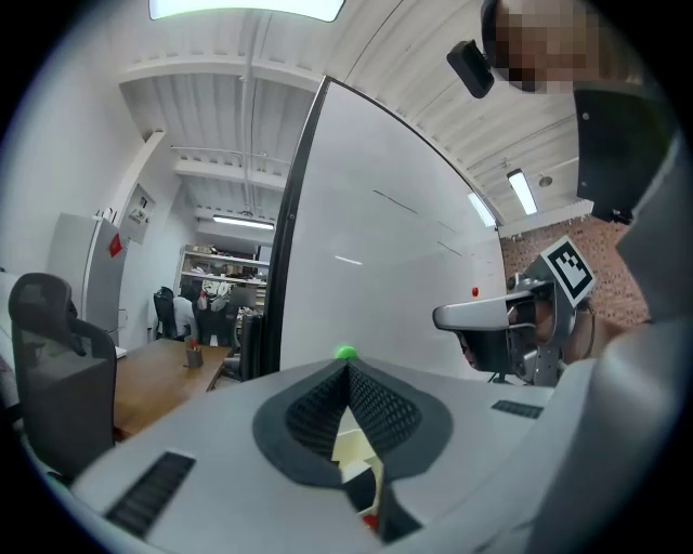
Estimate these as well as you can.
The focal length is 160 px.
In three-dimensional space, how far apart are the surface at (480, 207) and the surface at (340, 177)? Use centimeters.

94.0 cm.

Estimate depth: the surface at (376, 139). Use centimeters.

33.5 cm.

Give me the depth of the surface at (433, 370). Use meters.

0.321 m.

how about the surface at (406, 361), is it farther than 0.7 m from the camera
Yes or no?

No.

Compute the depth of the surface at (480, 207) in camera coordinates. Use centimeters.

74.3 cm.

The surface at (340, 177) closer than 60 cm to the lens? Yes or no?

Yes.

